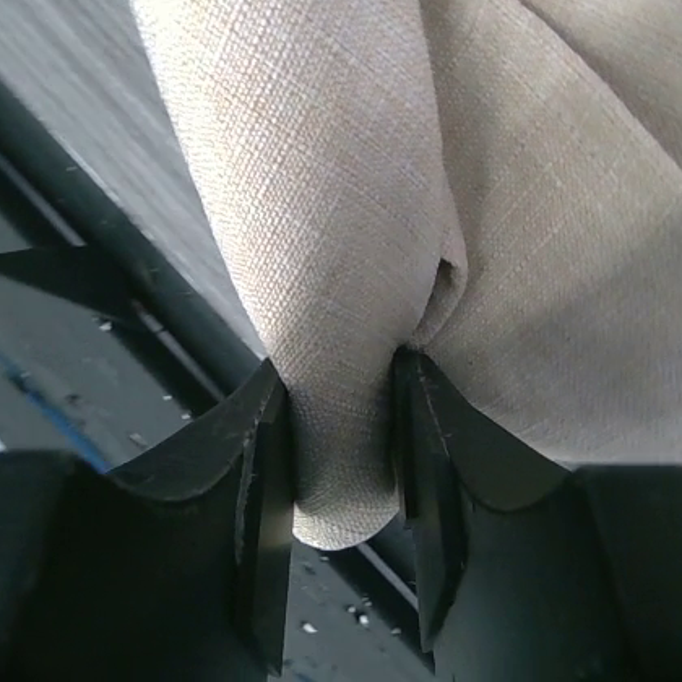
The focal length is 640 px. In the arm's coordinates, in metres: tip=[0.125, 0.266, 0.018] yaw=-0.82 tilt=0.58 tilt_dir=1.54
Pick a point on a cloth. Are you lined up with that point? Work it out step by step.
Cloth: at (556, 146)
Where the gripper would land: (363, 357)
Error right in the picture ≈ 0.039 m
Error up in the picture ≈ 0.057 m
Picture right, in the arm's axes = (cos(yaw), sin(yaw)) = (cos(-0.82), sin(-0.82)) = (0.682, -0.731)
Picture up, in the arm's axes = (-sin(yaw), cos(yaw)) = (0.731, 0.682)
Move = error right × picture right + error up × picture up = 0.039 × (0.682, -0.731) + 0.057 × (0.731, 0.682) = (0.068, 0.010) m
Goal = tip + move = (0.125, 0.266) + (0.068, 0.010) = (0.193, 0.276) m
Distance to move = √(0.068² + 0.010²) = 0.069 m
Lined up (within 0.02 m)? 0.069 ≥ 0.02, so no
